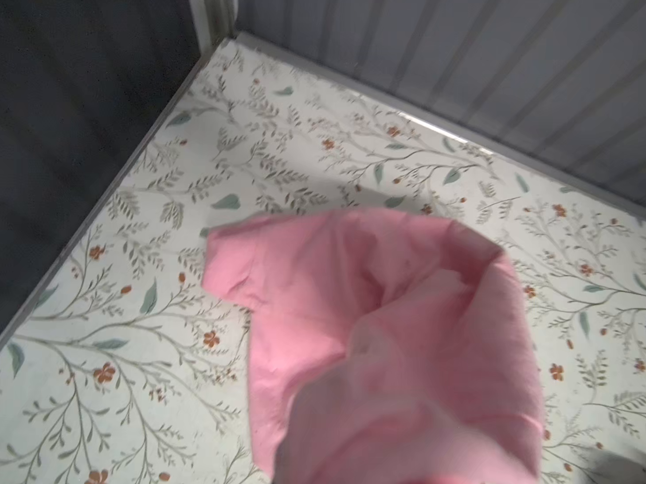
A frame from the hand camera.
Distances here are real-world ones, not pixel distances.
Please determine how far apart pixel (143, 296) and pixel (299, 15) are. Tell me briefly.
Answer:
The 3D distance between pixel (143, 296) and pixel (299, 15) comes to 379 mm.
What's the distance to pixel (546, 339) from the camera position? Tell me briefly.
Answer:
The image puts pixel (546, 339) at a depth of 338 mm.
how far pixel (204, 140) from pixel (111, 213)
Tell me briefly.
Answer:
From pixel (204, 140) to pixel (111, 213) it is 123 mm.
What's the z-distance of pixel (299, 15) from the camera? Tell me briefly.
Answer:
In camera coordinates, pixel (299, 15) has a depth of 397 mm.
Is pixel (381, 280) or is pixel (205, 206) the farther one from the camera? Answer in a sentence.
Answer:
Depth comparison of pixel (381, 280) and pixel (205, 206): the farther is pixel (205, 206).
From the camera, how far is pixel (204, 140)? Tell me briefly.
Answer:
The camera sees pixel (204, 140) at a depth of 344 mm.
How far apart are pixel (381, 280) and pixel (205, 206) in real space, point to point? Answer in a sentence.
Answer:
The segment joining pixel (381, 280) and pixel (205, 206) has a length of 198 mm.
Pixel (111, 213) is how far from the camera? Tell me briefly.
Answer:
Pixel (111, 213) has a depth from the camera of 297 mm.
